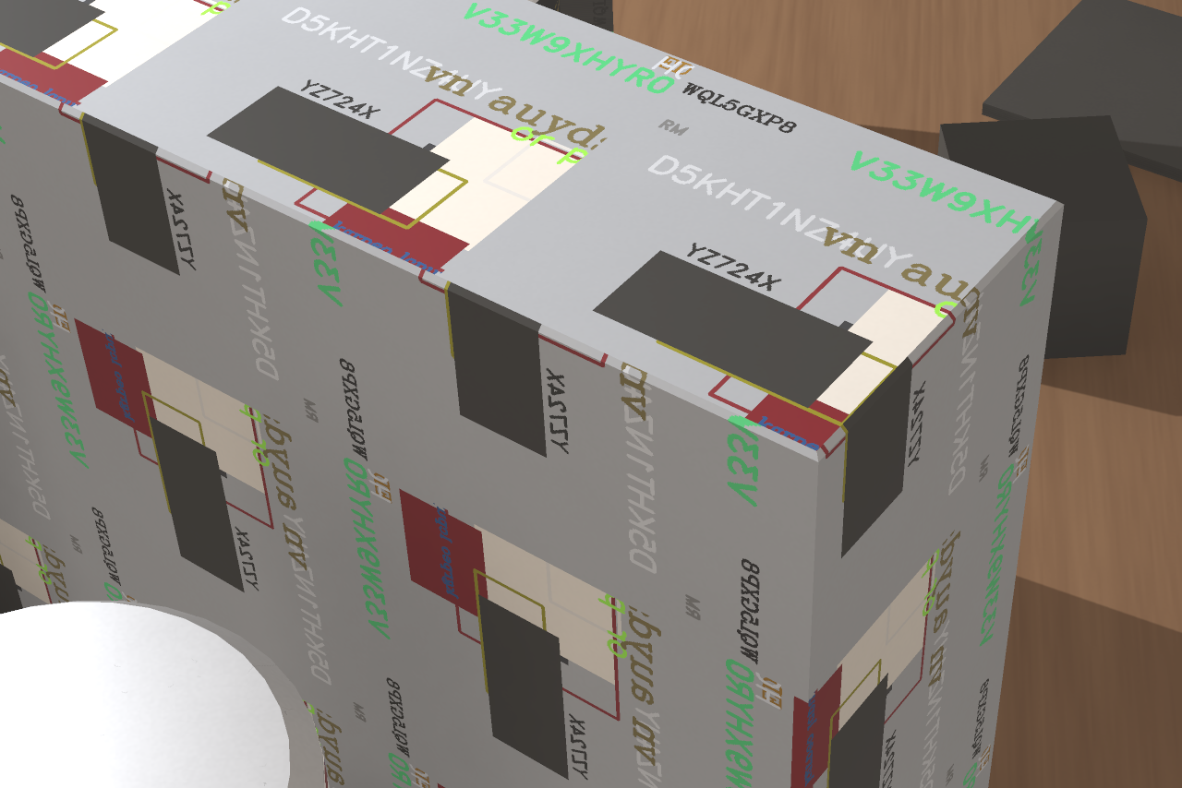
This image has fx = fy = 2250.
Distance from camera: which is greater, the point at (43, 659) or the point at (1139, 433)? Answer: point at (1139, 433)
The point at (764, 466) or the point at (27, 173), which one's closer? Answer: point at (764, 466)
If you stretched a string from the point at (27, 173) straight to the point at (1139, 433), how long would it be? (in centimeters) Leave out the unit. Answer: 26.0
